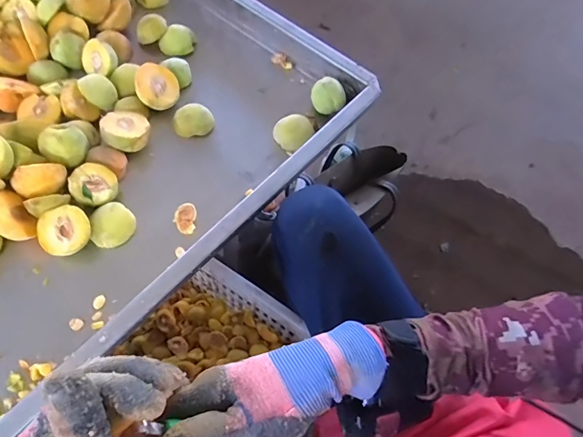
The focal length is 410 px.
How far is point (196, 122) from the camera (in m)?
0.570
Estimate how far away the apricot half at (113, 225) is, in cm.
50.4
